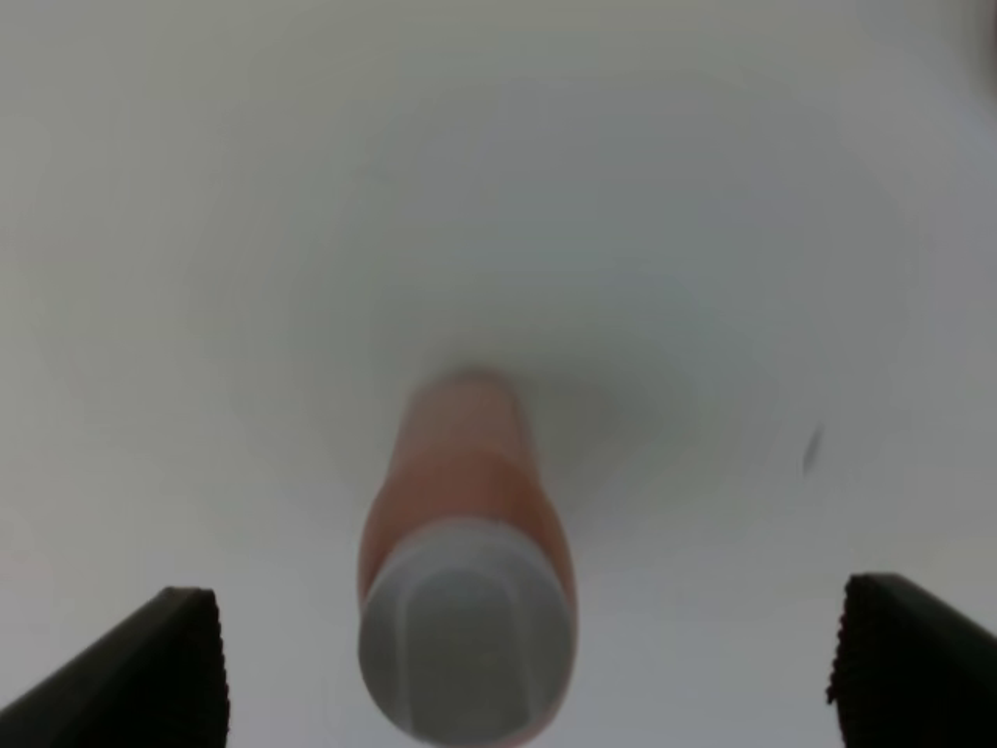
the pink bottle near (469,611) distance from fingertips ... 0.8cm
